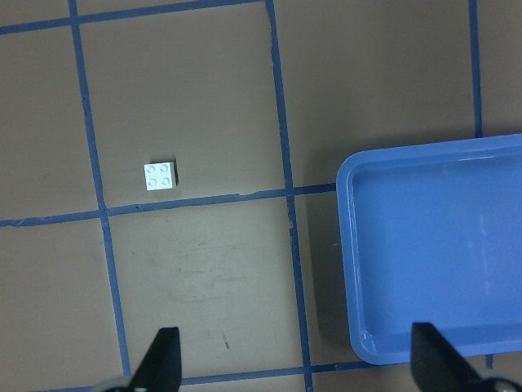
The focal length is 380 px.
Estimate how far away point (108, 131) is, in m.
0.477
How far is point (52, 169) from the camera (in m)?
0.483
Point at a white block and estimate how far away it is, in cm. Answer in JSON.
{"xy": [160, 175], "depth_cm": 46.4}
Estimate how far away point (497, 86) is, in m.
0.462
